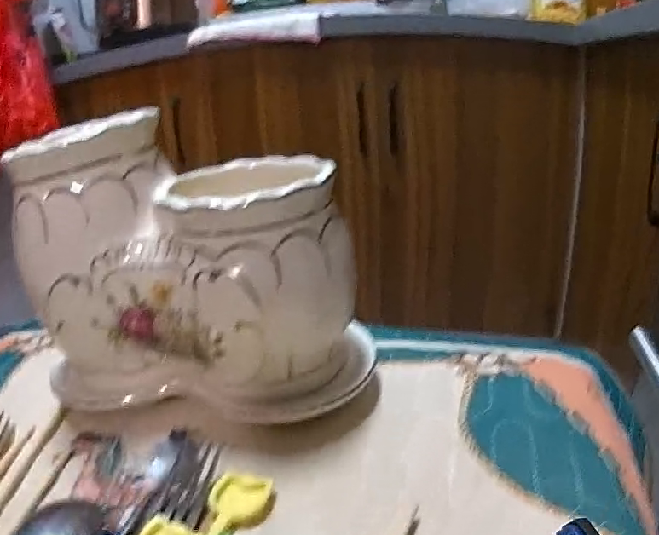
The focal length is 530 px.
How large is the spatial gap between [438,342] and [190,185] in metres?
0.170

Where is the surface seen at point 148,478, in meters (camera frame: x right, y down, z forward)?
(-0.085, 0.094, 0.219)

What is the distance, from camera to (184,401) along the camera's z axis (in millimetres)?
269

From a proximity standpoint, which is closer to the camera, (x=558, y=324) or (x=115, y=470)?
(x=115, y=470)

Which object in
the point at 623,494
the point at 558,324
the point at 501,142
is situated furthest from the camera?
the point at 558,324

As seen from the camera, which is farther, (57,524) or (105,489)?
(105,489)

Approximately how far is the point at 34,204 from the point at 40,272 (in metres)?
0.032

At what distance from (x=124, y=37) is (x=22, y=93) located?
0.343 meters

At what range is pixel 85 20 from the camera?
124.1 cm

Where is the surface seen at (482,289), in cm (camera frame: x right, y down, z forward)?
(33.5, 4.1, 112.8)

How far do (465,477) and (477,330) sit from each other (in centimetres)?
100.2

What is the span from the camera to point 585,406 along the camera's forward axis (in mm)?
246

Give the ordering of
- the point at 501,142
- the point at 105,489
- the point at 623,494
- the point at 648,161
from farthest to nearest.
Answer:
1. the point at 501,142
2. the point at 648,161
3. the point at 105,489
4. the point at 623,494

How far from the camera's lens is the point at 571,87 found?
3.047 ft

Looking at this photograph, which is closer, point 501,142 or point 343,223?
point 343,223

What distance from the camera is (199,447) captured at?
236 mm

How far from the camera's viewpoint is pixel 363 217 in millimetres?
1121

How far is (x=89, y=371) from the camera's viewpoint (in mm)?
250

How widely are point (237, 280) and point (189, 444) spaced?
0.088 metres

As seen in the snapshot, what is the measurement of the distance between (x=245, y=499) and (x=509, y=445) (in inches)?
4.79

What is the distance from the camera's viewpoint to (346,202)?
1114mm

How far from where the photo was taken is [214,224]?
0.669ft

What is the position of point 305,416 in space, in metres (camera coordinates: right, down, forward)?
(-0.011, 0.066, 0.229)
